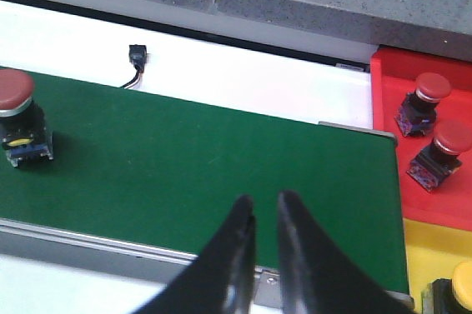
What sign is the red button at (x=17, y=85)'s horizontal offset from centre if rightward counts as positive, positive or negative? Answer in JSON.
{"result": "negative"}

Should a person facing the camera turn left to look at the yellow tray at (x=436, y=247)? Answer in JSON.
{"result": "yes"}

